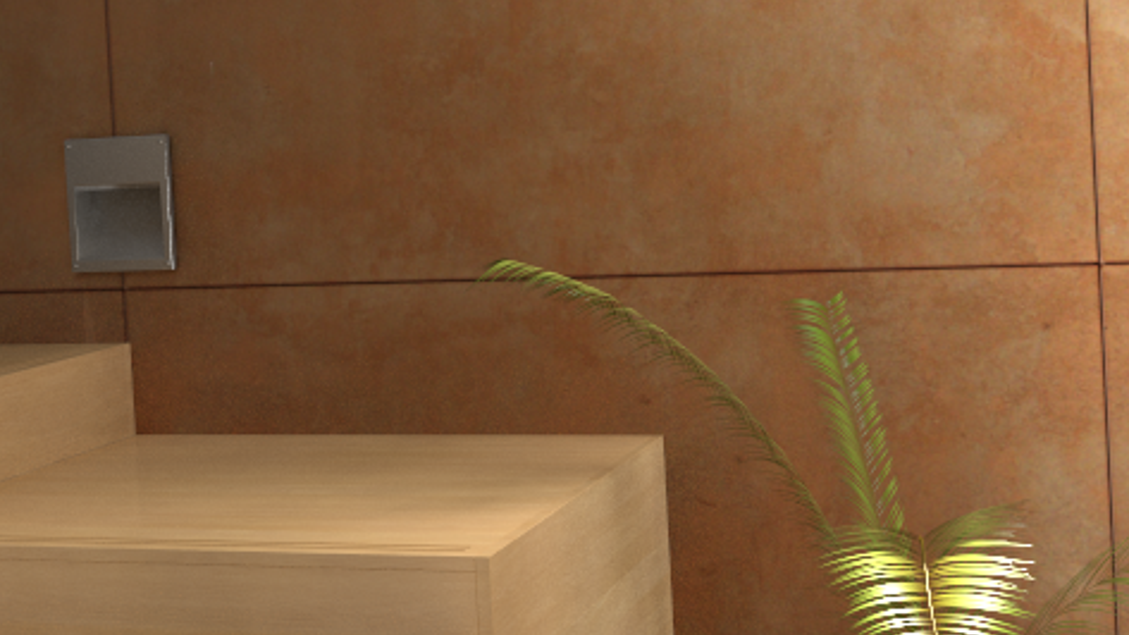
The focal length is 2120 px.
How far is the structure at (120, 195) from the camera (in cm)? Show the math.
Edge pixels: (120, 137), (120, 272)
Physical size: about 26.6 cm
Apparent size = 272 - 137 = 135 px
Depth = focal length * physical size / apparent size = 2120 * 26.6 / 135 = 417.7 cm
